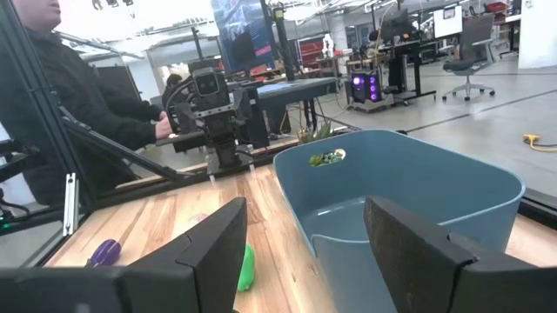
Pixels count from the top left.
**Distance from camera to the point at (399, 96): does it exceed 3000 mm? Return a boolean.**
true

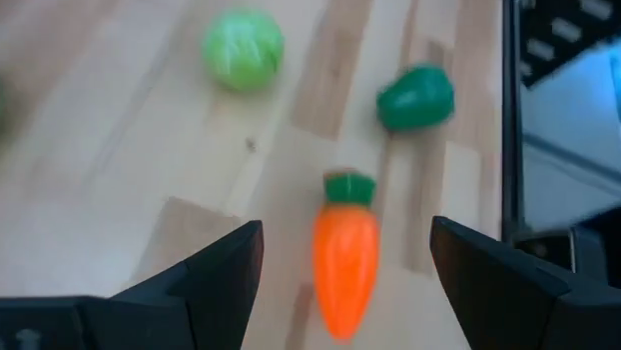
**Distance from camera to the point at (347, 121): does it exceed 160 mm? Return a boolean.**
true

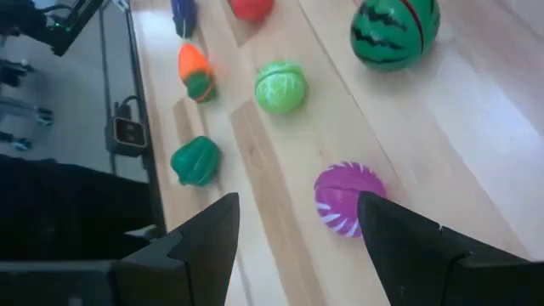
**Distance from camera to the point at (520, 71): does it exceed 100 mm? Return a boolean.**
true

